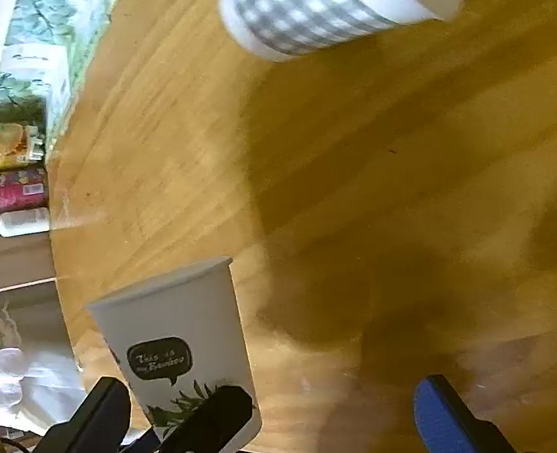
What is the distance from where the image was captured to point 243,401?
0.15 meters

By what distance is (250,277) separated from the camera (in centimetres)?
24.5

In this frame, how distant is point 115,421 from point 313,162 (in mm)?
151

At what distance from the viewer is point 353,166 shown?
0.608ft

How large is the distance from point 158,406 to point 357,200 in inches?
5.02

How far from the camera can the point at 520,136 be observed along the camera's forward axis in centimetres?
12.8

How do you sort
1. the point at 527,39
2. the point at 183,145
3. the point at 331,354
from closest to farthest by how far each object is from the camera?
the point at 527,39 < the point at 331,354 < the point at 183,145

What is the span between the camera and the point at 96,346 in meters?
0.51

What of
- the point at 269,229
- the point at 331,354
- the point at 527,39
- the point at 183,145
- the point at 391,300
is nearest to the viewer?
the point at 527,39

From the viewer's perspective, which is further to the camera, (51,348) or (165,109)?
(51,348)

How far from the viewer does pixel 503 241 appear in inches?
5.41

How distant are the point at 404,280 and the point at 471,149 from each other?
0.07 metres

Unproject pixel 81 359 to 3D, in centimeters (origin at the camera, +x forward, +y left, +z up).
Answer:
(58.9, 32.9, -21.6)

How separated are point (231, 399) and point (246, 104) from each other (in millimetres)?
164

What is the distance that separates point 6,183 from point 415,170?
65.7 cm

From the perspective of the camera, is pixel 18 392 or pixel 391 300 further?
pixel 18 392

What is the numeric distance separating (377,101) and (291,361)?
15.1cm

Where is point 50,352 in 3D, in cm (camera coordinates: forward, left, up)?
(66.3, 44.3, -23.3)

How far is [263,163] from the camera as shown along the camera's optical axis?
0.23m

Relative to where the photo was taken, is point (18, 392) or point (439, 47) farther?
point (18, 392)

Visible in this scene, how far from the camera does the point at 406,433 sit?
0.17 metres

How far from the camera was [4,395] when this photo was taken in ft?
1.96

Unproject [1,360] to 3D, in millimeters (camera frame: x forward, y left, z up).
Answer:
(578, 507, -230)
